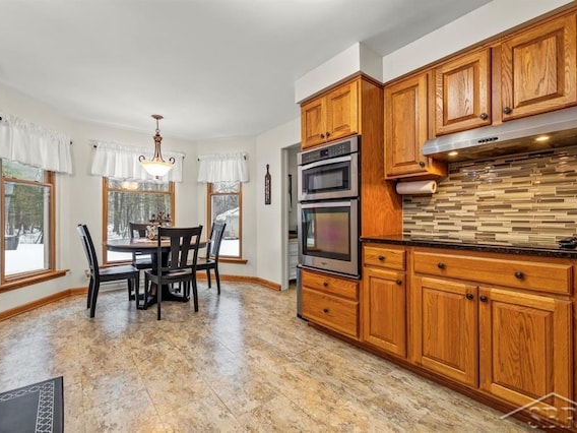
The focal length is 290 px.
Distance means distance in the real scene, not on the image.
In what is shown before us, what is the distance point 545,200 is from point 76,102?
15.6 ft

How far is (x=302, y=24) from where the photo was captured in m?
2.17

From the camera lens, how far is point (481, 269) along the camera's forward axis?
1.68 meters

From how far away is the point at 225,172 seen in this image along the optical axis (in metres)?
5.09

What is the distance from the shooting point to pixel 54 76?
2.99 meters

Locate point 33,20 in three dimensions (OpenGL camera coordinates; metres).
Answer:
(-1.83, 1.40, -2.15)

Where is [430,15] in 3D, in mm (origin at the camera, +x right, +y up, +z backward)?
(1011, 1428, -2075)

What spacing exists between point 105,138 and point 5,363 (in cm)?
326

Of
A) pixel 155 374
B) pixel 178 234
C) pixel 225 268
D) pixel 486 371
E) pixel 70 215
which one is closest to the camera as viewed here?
pixel 486 371

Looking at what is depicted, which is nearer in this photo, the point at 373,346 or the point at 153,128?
the point at 373,346

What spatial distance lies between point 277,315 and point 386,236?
1.58 metres

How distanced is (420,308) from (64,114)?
4.83m

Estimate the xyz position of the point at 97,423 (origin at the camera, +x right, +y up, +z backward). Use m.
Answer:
(-1.03, -1.11, -1.61)

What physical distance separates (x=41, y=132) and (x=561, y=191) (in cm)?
515

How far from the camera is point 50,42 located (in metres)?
2.40

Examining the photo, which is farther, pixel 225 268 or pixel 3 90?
pixel 225 268

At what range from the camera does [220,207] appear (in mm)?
5328

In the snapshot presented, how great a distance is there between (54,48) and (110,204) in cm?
255

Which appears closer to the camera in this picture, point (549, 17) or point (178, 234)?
point (549, 17)

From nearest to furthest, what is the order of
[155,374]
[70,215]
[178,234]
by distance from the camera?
1. [155,374]
2. [178,234]
3. [70,215]

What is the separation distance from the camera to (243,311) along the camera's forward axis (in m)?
3.45

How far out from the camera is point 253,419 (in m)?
1.62

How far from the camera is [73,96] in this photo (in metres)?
3.43
